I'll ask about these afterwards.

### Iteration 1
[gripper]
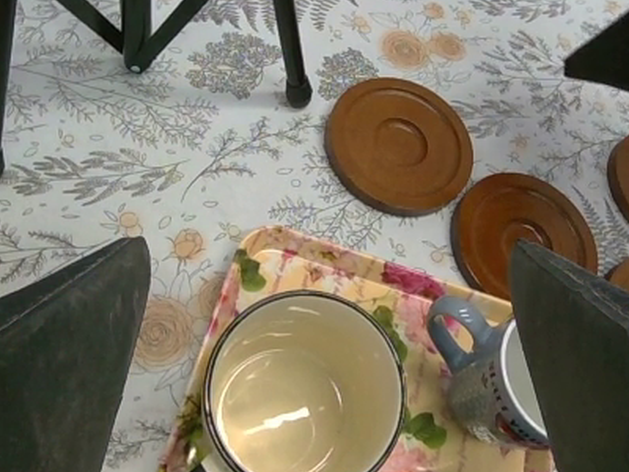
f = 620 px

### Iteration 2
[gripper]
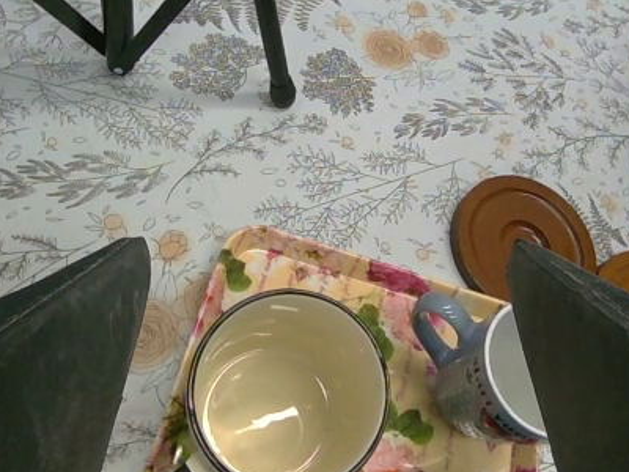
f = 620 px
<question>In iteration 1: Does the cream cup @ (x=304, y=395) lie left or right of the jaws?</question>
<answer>left</answer>
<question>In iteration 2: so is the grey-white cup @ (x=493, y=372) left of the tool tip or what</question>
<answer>nope</answer>
